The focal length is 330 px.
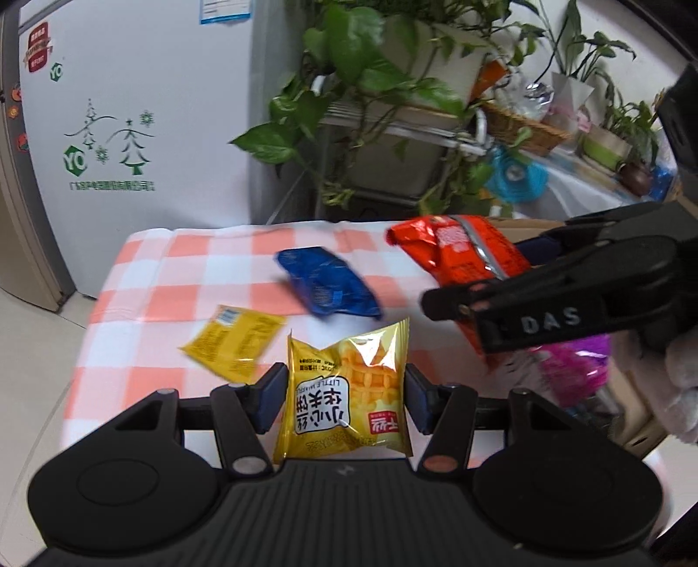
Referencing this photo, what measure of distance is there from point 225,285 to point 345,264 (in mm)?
137

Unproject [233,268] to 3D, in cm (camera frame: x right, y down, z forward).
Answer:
(-13.0, -2.9, 36.2)

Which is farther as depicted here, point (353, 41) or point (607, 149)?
point (607, 149)

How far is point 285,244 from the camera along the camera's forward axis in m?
0.41

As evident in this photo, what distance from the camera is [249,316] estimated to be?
0.941 ft

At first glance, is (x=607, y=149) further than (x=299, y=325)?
Yes

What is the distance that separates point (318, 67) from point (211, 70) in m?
0.17

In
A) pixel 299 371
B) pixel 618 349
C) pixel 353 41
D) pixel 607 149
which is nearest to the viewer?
pixel 299 371

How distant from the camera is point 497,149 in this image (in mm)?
432

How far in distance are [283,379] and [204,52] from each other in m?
0.37

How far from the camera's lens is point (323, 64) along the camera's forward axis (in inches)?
14.98

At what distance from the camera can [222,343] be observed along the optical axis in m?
0.26

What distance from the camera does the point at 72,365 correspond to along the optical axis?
1.666ft

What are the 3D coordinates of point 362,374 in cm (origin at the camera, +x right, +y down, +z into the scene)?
(0.8, 3.7, 14.4)

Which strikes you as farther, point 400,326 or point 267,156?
point 267,156

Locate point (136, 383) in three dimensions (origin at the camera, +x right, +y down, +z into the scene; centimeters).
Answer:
(-17.7, 7.7, 22.8)

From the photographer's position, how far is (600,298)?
0.254 ft

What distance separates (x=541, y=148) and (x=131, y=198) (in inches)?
27.87

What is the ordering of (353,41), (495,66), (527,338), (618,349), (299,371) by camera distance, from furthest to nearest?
(495,66), (618,349), (353,41), (299,371), (527,338)

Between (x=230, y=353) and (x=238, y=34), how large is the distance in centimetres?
33.6

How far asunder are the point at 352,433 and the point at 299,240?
1.068ft

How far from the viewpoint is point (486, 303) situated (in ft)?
0.37

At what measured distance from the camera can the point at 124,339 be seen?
10.19 inches
